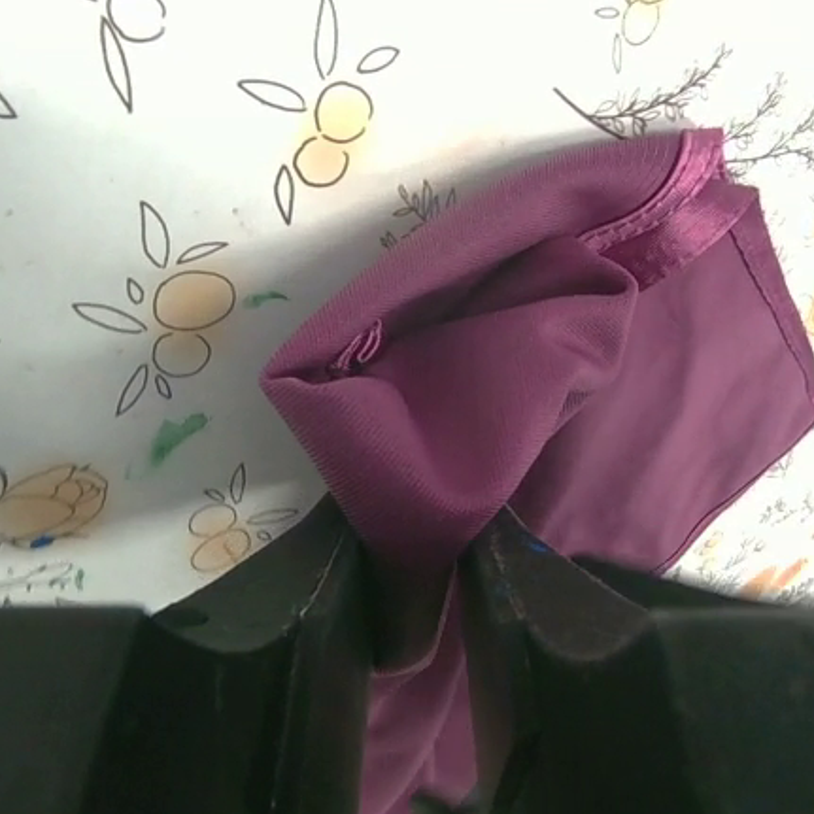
The axial distance from the jaws to the cloth located at [578, 352] is 1 centimeter.
Aligning the TCP with the cloth located at [578, 352] requires a shift to the right.
